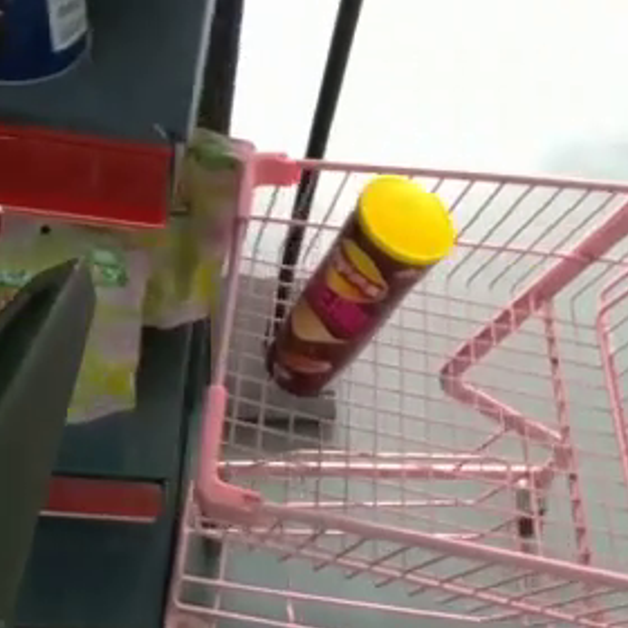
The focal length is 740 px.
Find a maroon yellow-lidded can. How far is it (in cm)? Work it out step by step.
Position in the image: (359, 281)
Edges: (317, 266), (392, 311)
Apparent size = sqrt((392 - 317)**2 + (311 - 266)**2) = 87 px
Physical size ~ 6.2 cm
Distance = focal length * physical size / apparent size = 740 * 6.2 / 87 = 52.7 cm
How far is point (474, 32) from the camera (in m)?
2.089
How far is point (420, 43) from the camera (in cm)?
201.9
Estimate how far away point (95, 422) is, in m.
0.680
